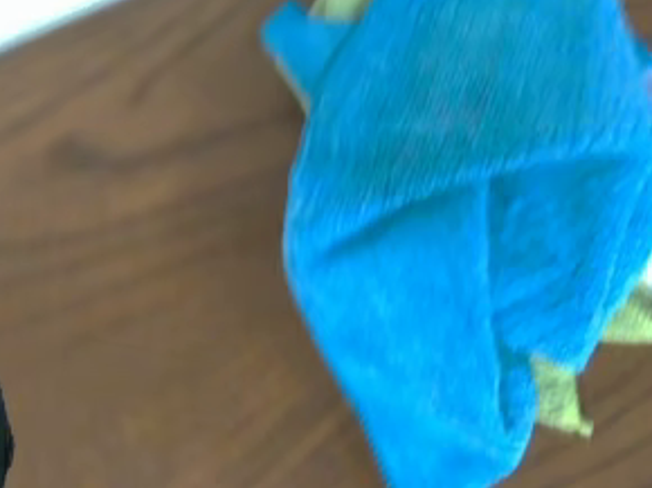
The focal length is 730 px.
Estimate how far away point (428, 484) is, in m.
0.27
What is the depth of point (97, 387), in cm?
30.2
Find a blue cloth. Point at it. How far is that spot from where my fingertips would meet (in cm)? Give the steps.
Where the fingertips would meet: pixel (351, 433), depth ≈ 9.5 cm
Blue cloth: pixel (491, 178), depth ≈ 27.7 cm
Forward = object depth − fingertip depth = 27.7 − 9.5 = 18.2 cm
Right of the fingertips ≈ 5.2 cm
Down from the fingertips ≈ -3.0 cm
Straight-line distance = √(forward² + right² + down²) = √(18.2² + 5.2² + (-3.0)²) = 19.2 cm
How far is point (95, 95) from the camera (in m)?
0.36
